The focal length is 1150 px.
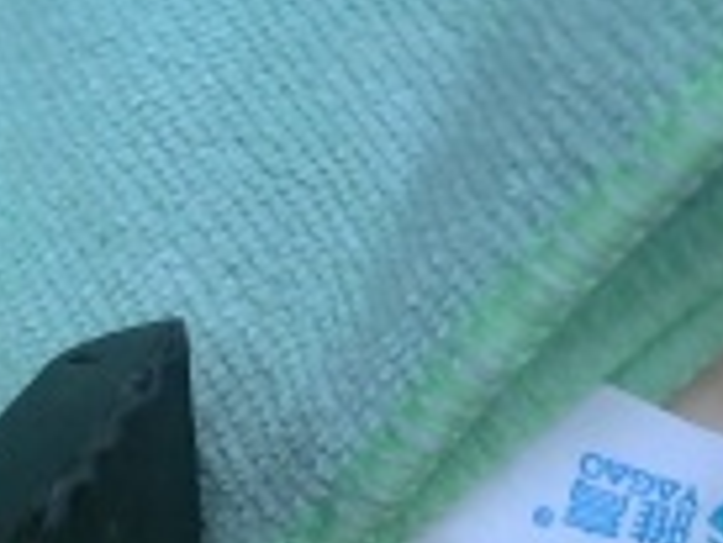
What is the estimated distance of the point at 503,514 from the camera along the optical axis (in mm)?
112

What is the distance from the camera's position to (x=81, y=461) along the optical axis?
0.241 feet

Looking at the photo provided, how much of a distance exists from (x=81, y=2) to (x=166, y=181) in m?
0.025

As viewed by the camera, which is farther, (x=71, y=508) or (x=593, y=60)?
(x=593, y=60)

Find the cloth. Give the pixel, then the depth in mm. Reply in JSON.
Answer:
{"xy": [350, 44], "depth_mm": 115}

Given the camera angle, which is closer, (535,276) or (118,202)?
(535,276)

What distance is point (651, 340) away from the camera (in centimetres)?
11.9

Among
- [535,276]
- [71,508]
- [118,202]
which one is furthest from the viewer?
[118,202]

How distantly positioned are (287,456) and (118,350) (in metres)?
0.023

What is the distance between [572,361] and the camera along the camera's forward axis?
0.116 meters

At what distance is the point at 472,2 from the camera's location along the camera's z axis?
108mm

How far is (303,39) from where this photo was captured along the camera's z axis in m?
0.118

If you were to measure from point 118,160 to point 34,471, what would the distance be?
5.7 cm

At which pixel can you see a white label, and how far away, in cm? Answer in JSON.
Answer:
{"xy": [625, 508], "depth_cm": 11.1}

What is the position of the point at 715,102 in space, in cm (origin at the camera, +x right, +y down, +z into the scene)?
(2.9, -1.4, 9.2)

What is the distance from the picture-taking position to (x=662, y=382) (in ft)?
0.390

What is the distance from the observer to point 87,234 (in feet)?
0.401

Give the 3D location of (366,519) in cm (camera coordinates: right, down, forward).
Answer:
(0.1, 2.3, 10.6)

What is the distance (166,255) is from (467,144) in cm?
3.3
